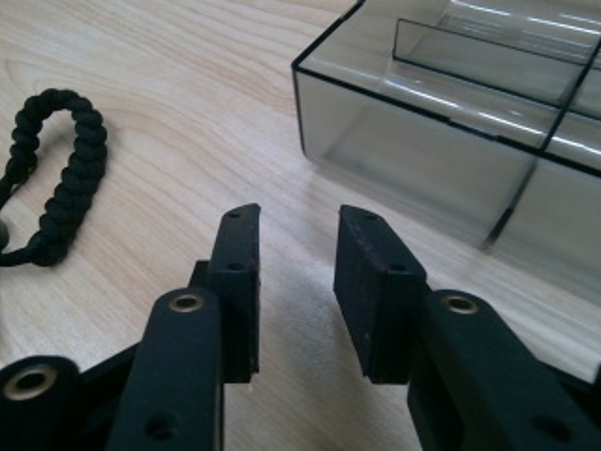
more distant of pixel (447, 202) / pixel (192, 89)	pixel (192, 89)
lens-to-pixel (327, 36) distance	0.11 metres
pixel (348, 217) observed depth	0.09 metres
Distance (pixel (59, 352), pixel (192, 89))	0.12 metres
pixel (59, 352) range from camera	0.11 metres
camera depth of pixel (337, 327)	0.11 metres
